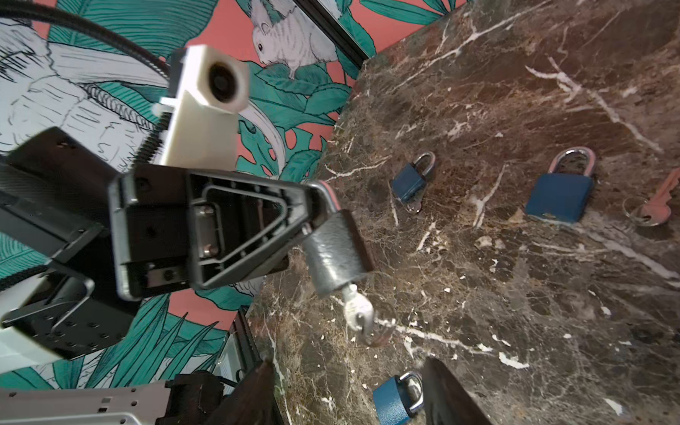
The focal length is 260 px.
<question>camera to the point at x=68, y=105 longer than camera to the point at x=644, y=404? (yes/no)</question>
<answer>yes</answer>
<question>camera to the point at x=463, y=166 longer than camera to the point at x=240, y=186? (yes/no)</question>
<answer>yes</answer>
<question>camera to the point at x=623, y=56 longer than camera to the point at x=322, y=205? (yes/no)</question>
<answer>yes</answer>
<question>What's the depth of the point at x=327, y=231 in this frame, in inches? Number only.</question>
<answer>4.4</answer>
<question>How much distance lies between the point at x=623, y=56 and the point at x=322, y=205, point to point, in inches? Number only.</question>
<answer>12.1</answer>
